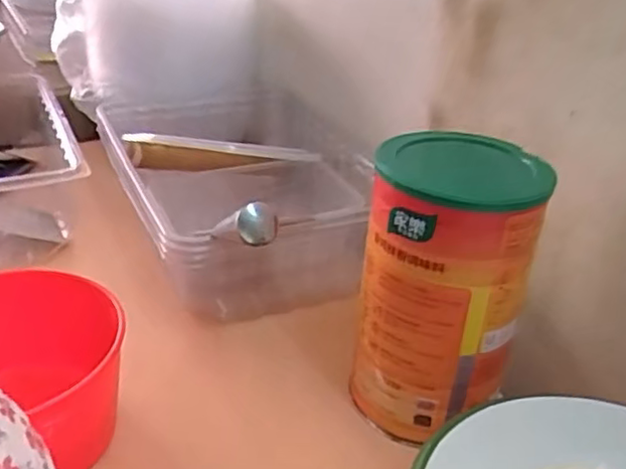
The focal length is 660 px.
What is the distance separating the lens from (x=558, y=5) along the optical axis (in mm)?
532

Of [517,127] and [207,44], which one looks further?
[207,44]

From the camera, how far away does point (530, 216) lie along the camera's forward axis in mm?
443

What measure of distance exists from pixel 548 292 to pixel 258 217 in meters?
0.278

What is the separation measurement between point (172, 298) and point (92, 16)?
437mm

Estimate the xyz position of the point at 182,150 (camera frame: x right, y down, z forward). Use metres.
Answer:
(-0.147, -0.095, 0.747)

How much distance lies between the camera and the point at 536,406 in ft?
1.473

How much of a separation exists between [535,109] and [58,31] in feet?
2.185

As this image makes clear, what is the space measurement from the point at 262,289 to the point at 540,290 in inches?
11.14

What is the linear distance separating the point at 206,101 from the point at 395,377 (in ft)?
1.826

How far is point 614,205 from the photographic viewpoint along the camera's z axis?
0.510m

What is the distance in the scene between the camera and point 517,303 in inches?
19.07

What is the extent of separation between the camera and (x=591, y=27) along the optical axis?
51.1 cm

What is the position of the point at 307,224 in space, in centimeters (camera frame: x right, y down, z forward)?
(-0.5, -0.9, 61.4)

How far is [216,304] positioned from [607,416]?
1.222 feet

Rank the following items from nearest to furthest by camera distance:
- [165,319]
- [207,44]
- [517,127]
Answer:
[517,127] → [165,319] → [207,44]

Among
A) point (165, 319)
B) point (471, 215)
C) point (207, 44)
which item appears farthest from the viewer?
point (207, 44)

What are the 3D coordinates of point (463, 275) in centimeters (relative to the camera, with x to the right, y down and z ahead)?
(10.3, 2.8, 45.3)

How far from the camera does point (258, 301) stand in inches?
26.94

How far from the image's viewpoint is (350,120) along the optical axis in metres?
0.847

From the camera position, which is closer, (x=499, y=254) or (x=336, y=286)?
(x=499, y=254)

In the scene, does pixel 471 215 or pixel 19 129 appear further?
pixel 19 129

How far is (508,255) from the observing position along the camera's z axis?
0.451m
